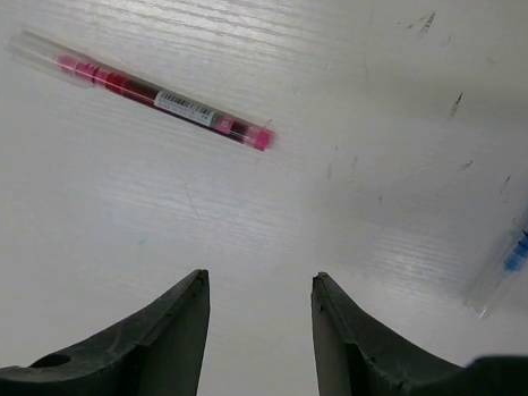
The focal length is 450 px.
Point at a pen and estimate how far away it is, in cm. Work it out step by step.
Position in the image: (33, 50)
Opposite edges: (9, 40), (267, 145)
Apparent size = sqrt((267 - 9)**2 + (145 - 40)**2) = 279 px
Real size ~ 14.6 cm
Distance = focal length * real size / apparent size = 450 * 14.6 / 279 = 23.5 cm
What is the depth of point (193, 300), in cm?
12.2
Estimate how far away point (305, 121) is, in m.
0.213
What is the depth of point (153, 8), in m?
0.206
